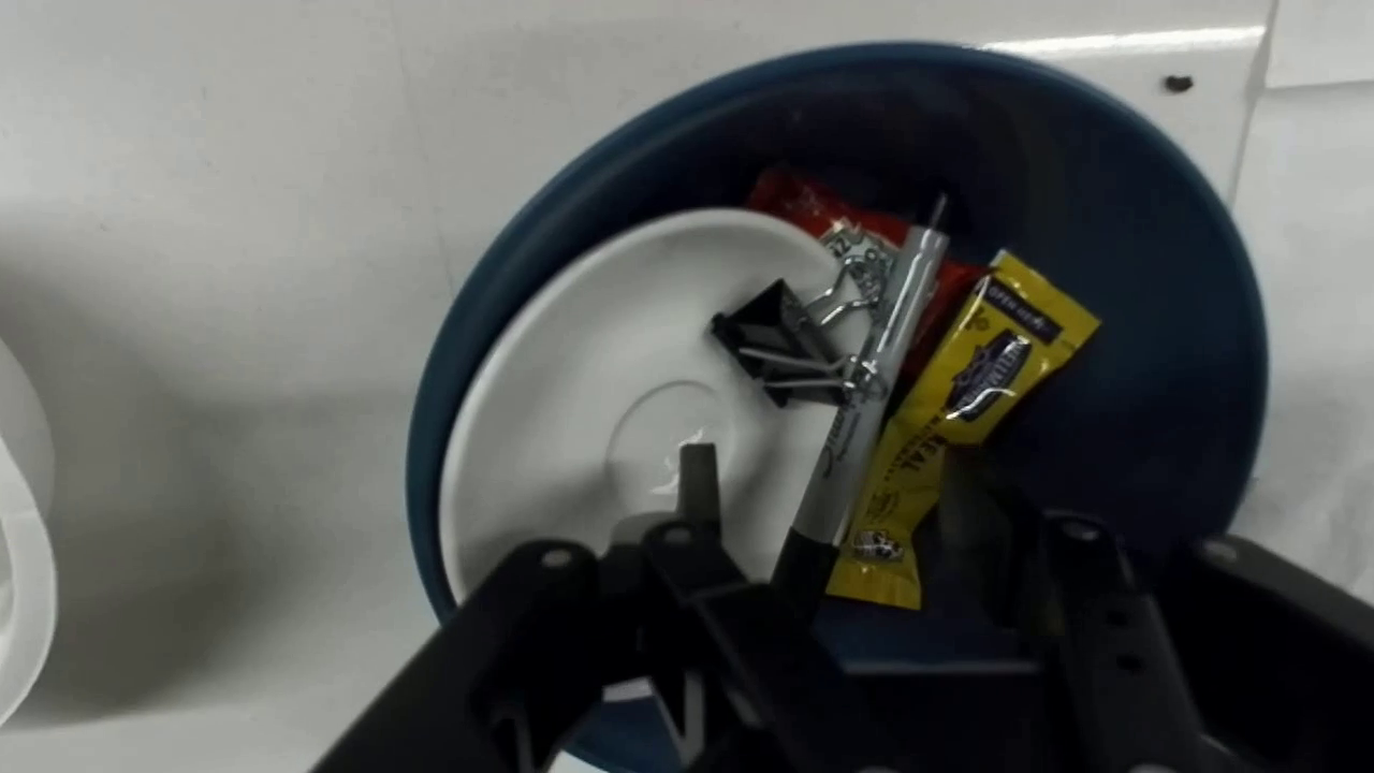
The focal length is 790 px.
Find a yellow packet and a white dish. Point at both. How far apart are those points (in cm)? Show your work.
Yellow packet: pixel (1018, 331), depth ≈ 19.3 cm
White dish: pixel (608, 384), depth ≈ 18.8 cm
Gap across the image ≈ 10.1 cm
Depth gap = 19.3 - 18.8 = 0.5 cm
Straight-line distance = sqrt(gap across the image^2 + depth gap^2) = sqrt(10.1^2 + 0.5^2) = 10.1 cm
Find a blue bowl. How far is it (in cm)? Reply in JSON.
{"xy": [908, 119], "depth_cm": 15.0}
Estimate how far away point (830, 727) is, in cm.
7.6
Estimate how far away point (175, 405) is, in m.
0.21
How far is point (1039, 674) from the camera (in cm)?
9.6
